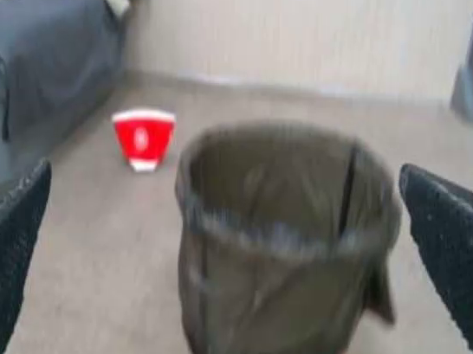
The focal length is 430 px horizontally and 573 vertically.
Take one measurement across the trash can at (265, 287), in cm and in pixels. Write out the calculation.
Actual span ≈ 23.1 cm
Opposite edges: (178, 287), (390, 287)
Apparent span = 390 − 178 = 212 px
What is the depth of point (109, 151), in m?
1.102
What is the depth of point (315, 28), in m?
1.425
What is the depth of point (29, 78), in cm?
88.9
